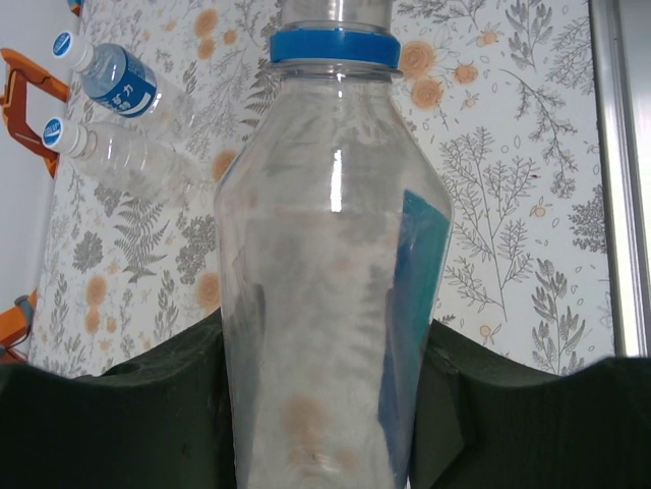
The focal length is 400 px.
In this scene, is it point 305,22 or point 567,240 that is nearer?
point 305,22

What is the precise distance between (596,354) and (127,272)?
51.0cm

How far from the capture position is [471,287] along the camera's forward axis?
337 mm

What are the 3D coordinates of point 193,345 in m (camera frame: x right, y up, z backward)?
(-0.029, -0.023, -0.090)

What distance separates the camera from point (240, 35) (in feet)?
1.64

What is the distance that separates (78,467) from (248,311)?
43 millimetres

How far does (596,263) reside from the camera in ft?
0.99

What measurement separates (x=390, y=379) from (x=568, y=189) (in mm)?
304

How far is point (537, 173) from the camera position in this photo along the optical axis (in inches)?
13.00

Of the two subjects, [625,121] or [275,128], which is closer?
[275,128]

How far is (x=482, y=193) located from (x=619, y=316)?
0.453 ft

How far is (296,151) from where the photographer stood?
3.17 inches

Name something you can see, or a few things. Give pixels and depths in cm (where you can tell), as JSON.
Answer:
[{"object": "clear plastic bottle", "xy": [331, 306]}, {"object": "blue label strip", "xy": [413, 326], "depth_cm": 8.8}, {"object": "blue ring", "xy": [332, 45]}]

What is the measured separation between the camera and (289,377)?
85 mm

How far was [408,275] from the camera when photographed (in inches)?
3.30

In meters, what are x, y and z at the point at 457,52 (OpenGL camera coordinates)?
(0.129, 0.184, -0.377)

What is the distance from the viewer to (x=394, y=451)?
0.308ft

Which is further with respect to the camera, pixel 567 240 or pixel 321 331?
pixel 567 240
